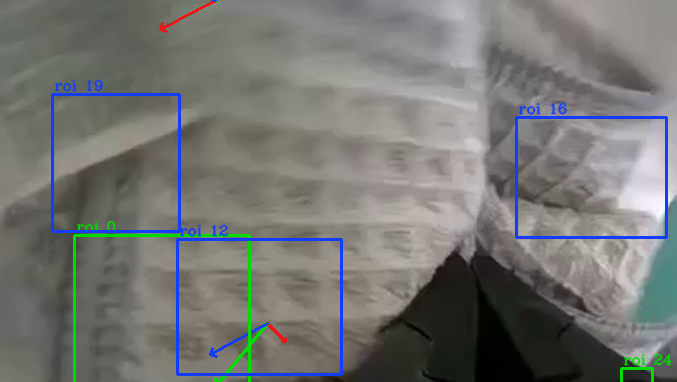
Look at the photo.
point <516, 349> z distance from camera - 6.8cm
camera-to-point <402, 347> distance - 6.8cm
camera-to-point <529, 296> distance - 8.2cm
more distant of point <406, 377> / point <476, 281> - Point <476, 281>
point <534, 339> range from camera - 6.8cm
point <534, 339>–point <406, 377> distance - 2.0cm
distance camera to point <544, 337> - 6.8cm
